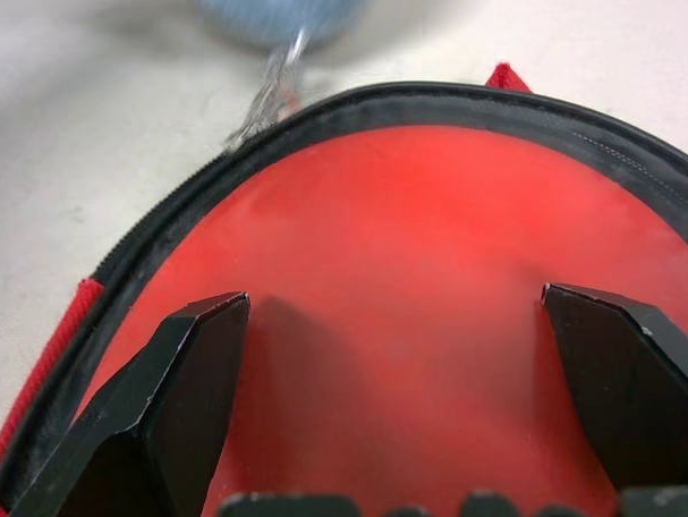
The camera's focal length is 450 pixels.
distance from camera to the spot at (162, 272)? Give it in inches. Roughly 4.4 inches.
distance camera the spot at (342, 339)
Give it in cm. About 10.2 centimeters from the camera.
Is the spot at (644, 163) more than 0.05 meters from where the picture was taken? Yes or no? Yes.
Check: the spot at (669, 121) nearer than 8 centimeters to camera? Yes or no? No.
